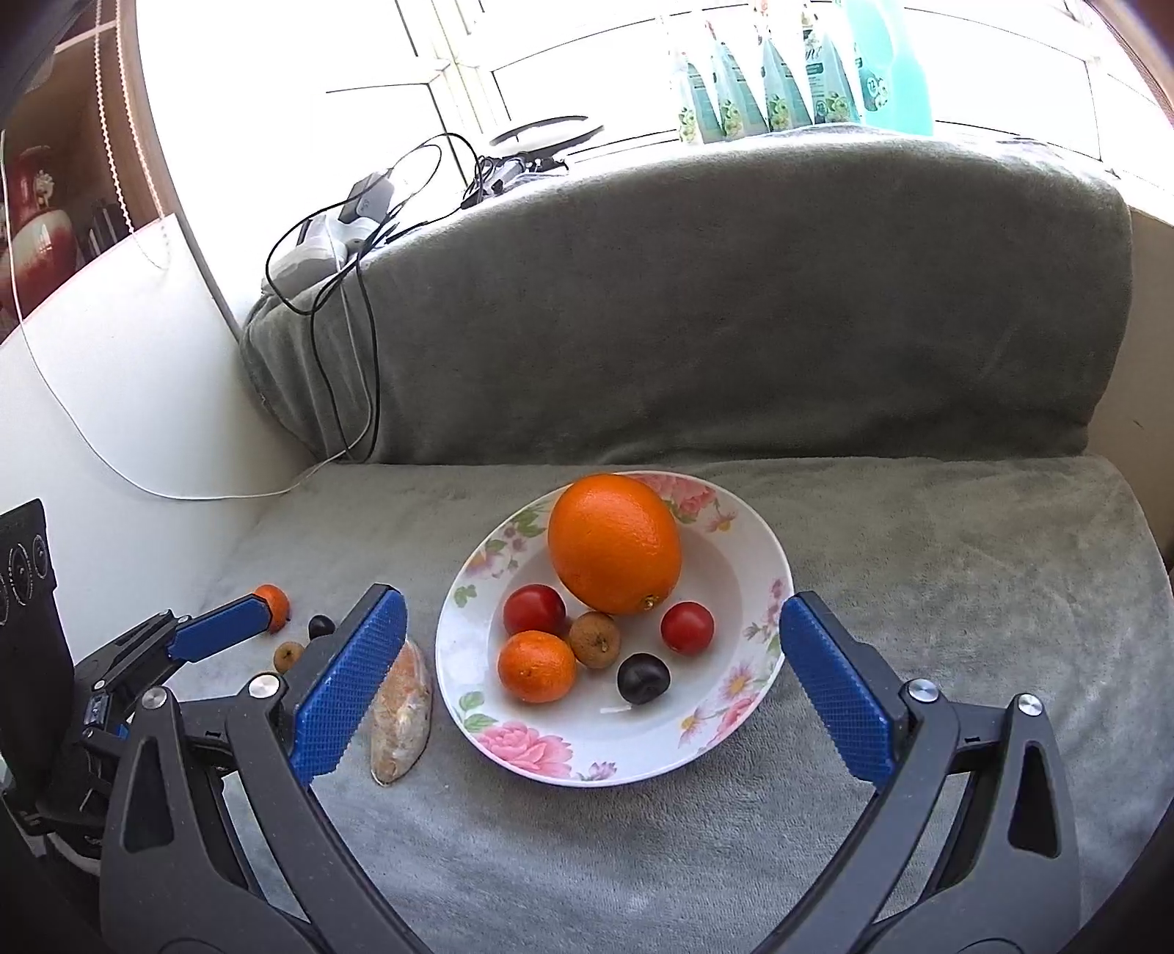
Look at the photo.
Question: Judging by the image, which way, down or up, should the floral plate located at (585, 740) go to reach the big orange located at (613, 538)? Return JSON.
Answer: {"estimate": "up"}

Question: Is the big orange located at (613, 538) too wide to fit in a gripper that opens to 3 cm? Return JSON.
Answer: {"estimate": true}

